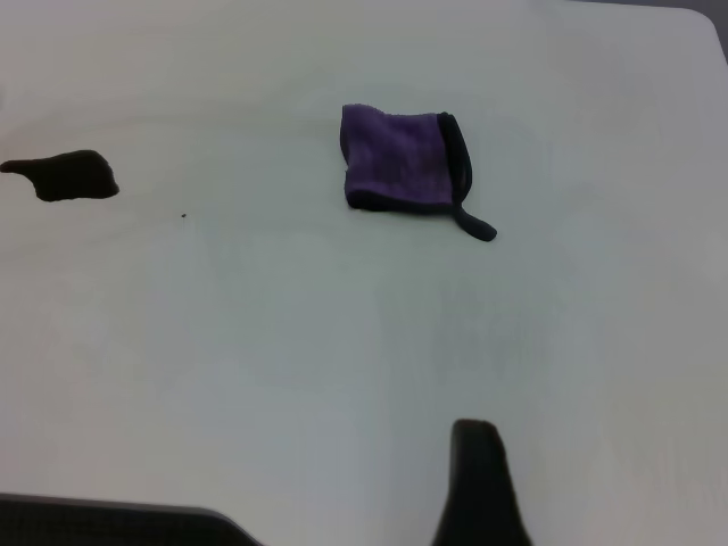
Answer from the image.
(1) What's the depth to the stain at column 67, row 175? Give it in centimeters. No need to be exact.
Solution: The camera is 61 centimeters from the stain at column 67, row 175.
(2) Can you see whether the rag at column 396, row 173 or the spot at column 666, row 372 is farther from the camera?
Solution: The rag at column 396, row 173 is the farther one.
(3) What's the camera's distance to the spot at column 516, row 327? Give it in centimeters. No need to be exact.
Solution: 54 centimeters or so.
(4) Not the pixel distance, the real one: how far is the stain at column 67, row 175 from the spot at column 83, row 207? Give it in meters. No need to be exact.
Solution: It comes to 0.04 meters.
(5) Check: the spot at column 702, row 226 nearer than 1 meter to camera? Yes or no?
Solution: Yes
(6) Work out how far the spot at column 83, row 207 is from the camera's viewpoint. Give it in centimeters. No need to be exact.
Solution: About 59 centimeters from the camera.
